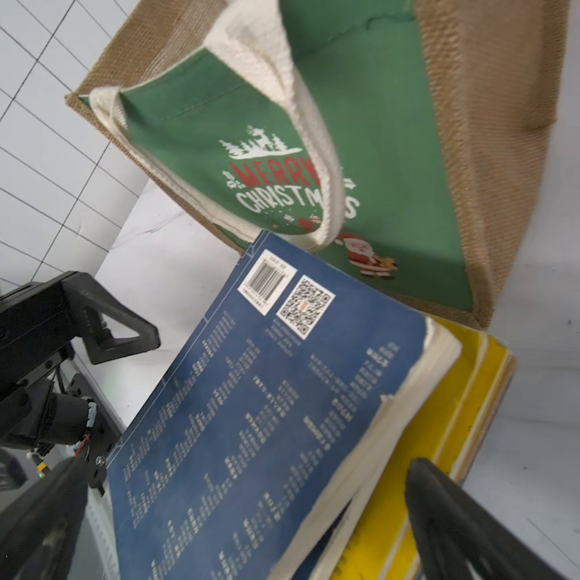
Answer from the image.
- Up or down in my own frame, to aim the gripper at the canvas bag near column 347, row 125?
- In the end effector's frame, the vertical direction toward the canvas bag near column 347, row 125 is up.
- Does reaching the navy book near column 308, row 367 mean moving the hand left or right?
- Hmm, right.
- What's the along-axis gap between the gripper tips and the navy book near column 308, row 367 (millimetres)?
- 54 millimetres along the approach axis.
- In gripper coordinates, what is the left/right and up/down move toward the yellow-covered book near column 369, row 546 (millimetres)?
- The gripper should go 53 millimetres to the right and 68 millimetres down.
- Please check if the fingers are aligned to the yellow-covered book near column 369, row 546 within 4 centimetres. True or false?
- false
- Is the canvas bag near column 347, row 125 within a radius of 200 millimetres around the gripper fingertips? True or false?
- true
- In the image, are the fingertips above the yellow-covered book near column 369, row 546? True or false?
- True.
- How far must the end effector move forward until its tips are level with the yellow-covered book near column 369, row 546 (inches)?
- About 0.7 inches.
